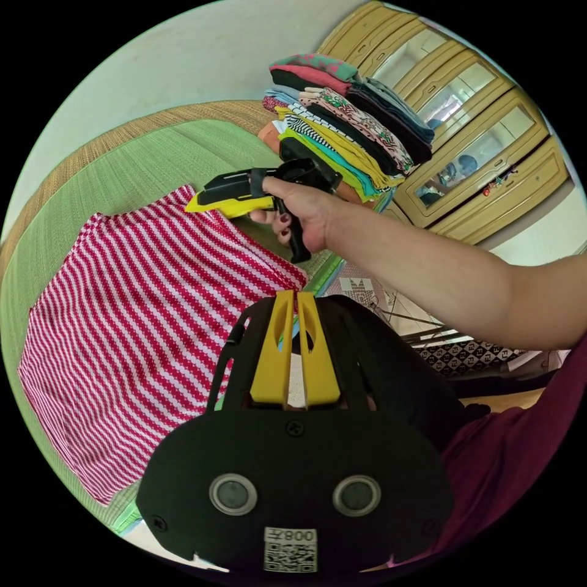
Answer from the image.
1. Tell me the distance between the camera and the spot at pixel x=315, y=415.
5.1 cm
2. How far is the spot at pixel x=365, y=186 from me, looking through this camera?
50.3 cm
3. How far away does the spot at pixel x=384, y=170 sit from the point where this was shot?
43.2 cm
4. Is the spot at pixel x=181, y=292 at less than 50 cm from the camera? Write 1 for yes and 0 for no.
1
